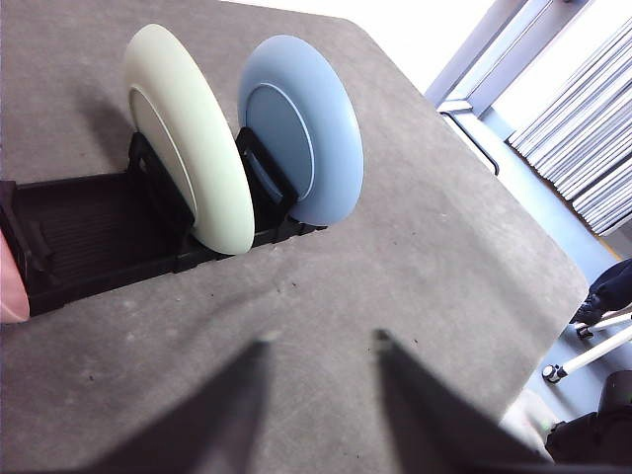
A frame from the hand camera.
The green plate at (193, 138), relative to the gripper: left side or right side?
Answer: left
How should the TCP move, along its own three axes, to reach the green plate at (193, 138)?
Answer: 0.088 m to the left, then 0.028 m up, then 0.198 m forward
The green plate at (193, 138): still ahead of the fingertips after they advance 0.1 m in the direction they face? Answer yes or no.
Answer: yes
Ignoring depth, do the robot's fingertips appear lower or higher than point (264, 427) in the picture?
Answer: higher
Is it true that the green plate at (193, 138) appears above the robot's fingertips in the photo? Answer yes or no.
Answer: yes
